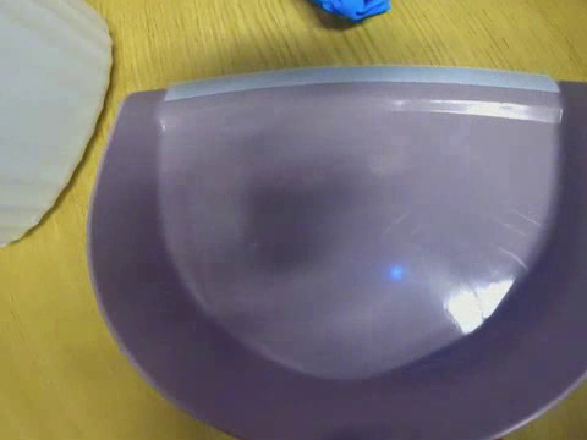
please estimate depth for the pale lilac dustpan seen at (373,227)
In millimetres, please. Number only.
155
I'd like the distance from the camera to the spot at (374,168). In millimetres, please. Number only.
157
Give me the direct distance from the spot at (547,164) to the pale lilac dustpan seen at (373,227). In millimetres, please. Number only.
82
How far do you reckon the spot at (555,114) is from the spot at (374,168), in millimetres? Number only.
87
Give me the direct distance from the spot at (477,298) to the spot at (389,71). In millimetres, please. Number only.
114
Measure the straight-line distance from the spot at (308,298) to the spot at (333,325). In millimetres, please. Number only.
15
